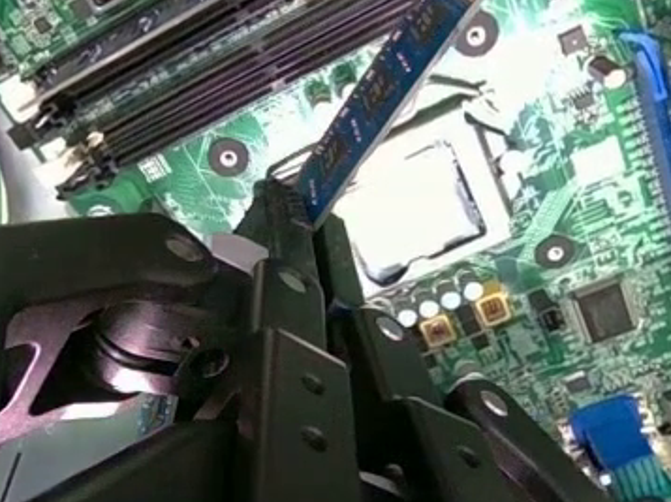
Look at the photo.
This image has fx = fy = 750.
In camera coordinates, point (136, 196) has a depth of 0.221 m.
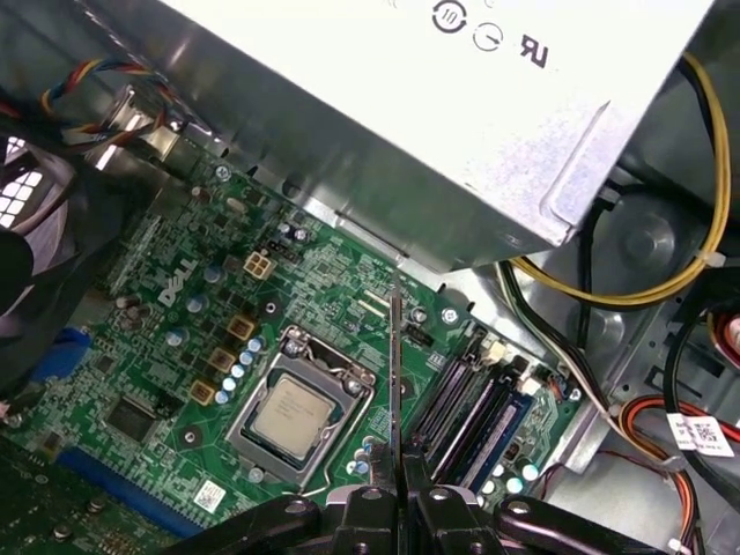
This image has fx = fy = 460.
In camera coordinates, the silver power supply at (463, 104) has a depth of 0.086 m.
